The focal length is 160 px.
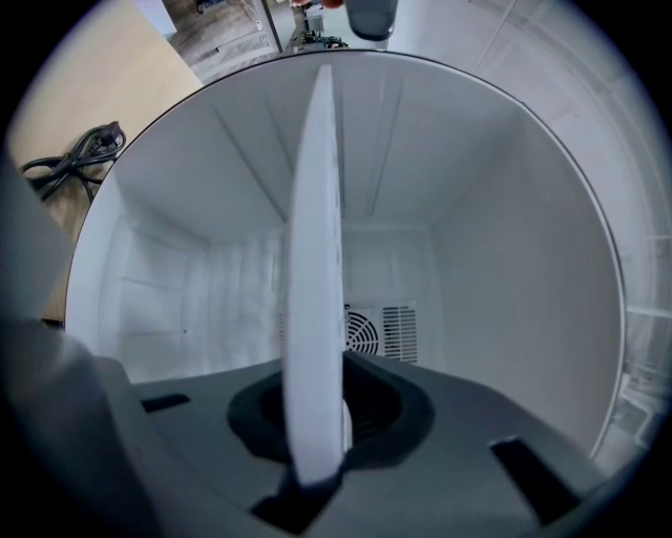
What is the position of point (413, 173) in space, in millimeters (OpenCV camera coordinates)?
(77, -98, 138)

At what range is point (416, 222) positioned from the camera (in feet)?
0.714

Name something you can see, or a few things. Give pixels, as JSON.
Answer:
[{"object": "shelf", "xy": [315, 263]}]

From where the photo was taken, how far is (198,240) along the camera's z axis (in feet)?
0.720

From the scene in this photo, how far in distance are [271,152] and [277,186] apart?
4.4cm

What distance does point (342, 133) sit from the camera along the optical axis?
103mm

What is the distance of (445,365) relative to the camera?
0.535 ft

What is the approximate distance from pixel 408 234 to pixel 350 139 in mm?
172

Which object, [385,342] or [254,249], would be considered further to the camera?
[254,249]

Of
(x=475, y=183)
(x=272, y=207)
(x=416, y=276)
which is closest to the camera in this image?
(x=475, y=183)

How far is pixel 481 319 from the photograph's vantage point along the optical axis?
0.121m

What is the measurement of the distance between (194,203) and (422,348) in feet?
1.202

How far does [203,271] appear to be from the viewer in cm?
23.0

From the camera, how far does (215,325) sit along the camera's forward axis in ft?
0.731

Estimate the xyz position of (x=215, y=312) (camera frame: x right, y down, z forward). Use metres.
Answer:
(-0.205, 0.071, 0.226)

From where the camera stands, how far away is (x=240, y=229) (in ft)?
0.745

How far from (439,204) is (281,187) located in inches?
7.57

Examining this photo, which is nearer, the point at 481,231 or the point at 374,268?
the point at 481,231
